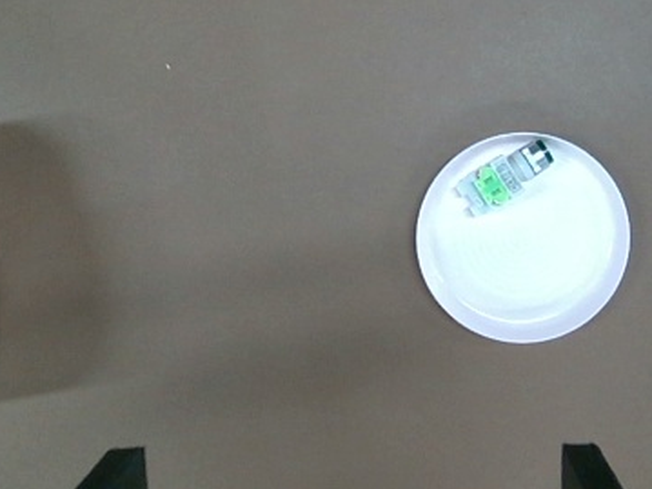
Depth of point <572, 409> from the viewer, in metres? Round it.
The camera is 0.63 m from point <572, 409>.
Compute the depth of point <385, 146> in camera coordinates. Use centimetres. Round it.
That's 62 cm.
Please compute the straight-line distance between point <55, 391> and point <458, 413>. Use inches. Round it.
They're about 15 in apart.
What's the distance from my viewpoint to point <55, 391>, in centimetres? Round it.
It's 71 cm away.
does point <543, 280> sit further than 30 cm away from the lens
Yes
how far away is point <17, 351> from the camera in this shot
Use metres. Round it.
The camera is 0.71 m from point <17, 351>.
